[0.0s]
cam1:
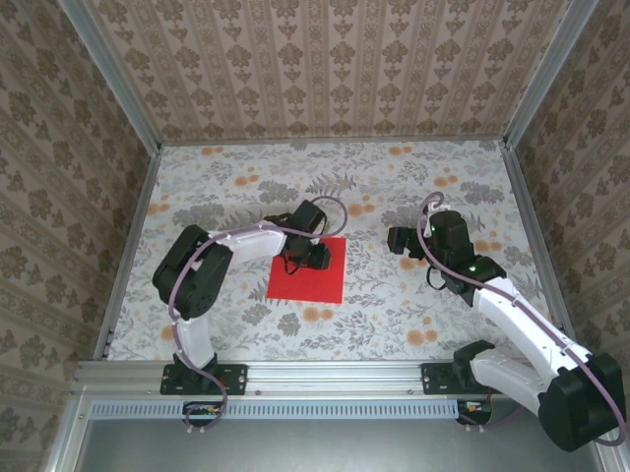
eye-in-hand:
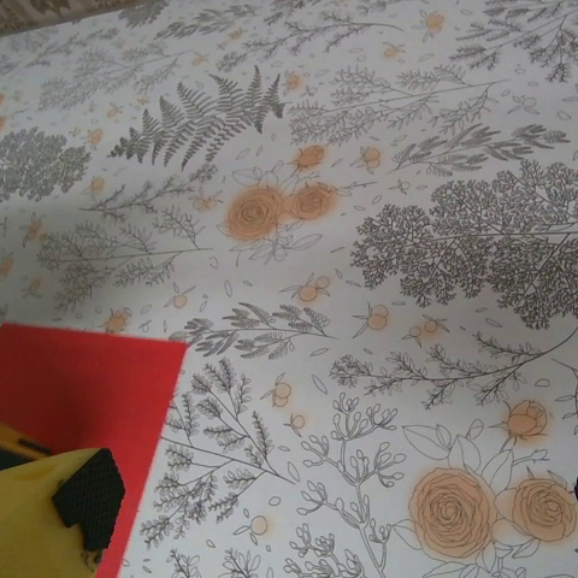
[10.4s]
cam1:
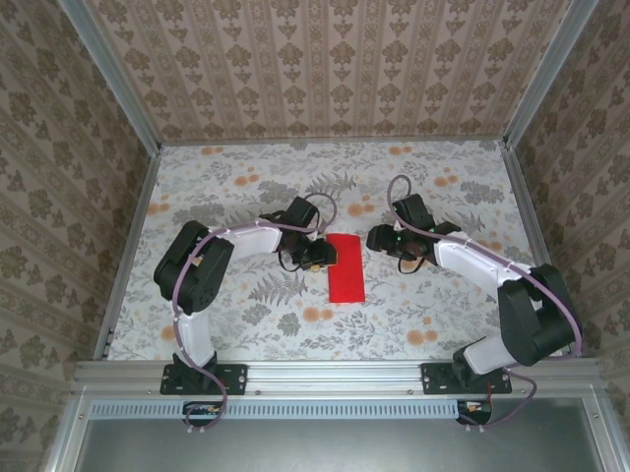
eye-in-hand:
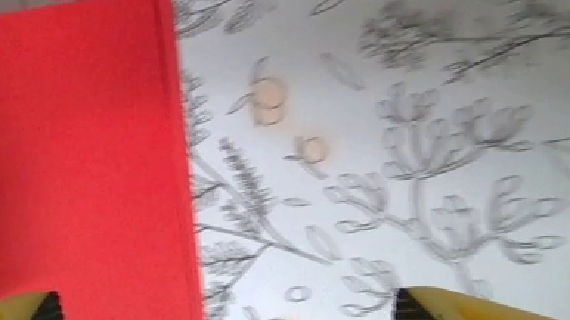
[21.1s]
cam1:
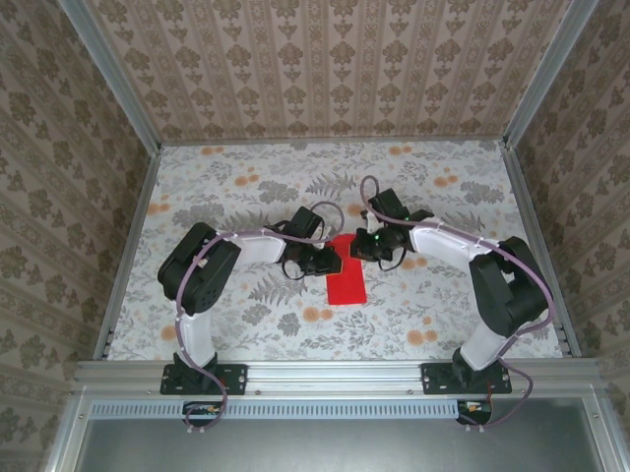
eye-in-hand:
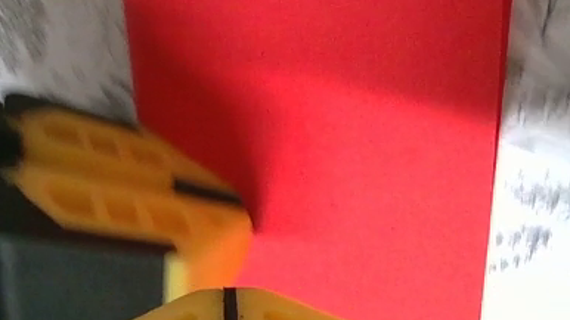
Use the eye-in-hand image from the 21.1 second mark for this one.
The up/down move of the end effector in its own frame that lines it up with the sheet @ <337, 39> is 3 cm up.
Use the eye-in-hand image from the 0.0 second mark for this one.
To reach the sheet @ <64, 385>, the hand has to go left.
